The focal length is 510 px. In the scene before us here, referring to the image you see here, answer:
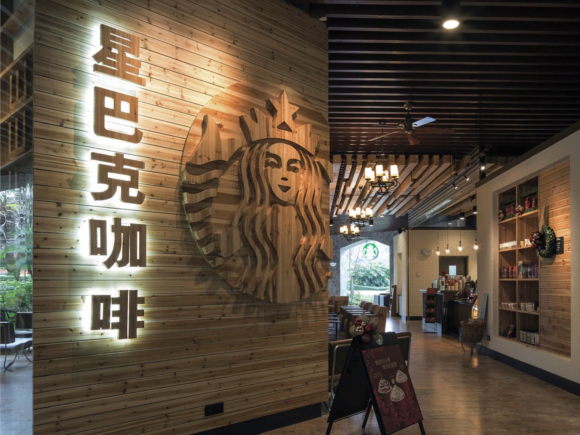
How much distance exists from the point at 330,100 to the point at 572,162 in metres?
3.54

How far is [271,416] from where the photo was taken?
495 cm

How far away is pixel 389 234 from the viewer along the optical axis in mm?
24547

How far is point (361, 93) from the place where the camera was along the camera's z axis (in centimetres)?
765

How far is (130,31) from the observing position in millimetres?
4012

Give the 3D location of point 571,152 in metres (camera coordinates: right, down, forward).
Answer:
(3.67, -0.85, 6.61)

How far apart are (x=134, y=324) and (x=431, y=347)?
8.82m

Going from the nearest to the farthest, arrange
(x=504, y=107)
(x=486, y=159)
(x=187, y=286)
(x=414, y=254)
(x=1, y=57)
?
(x=1, y=57), (x=187, y=286), (x=504, y=107), (x=486, y=159), (x=414, y=254)

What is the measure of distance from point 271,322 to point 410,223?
47.8ft

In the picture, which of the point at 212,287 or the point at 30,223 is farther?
the point at 212,287

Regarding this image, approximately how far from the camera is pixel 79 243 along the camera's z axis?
3.59m

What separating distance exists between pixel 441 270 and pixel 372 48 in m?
16.1

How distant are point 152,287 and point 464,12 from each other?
4196mm

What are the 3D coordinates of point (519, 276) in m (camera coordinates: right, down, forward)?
(3.88, 0.99, 8.55)

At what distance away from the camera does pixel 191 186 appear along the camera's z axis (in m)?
4.34

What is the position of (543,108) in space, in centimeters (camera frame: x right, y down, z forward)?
(416, -179, 832)

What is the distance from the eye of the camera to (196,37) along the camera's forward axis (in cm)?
454

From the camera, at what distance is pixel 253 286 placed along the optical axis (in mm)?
4754

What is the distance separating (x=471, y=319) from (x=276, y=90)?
7.01 m

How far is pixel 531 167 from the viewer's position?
7.86 meters

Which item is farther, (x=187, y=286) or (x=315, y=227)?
(x=315, y=227)

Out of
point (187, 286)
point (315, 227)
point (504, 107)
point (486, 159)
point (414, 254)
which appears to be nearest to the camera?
point (187, 286)

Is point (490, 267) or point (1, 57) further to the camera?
point (490, 267)
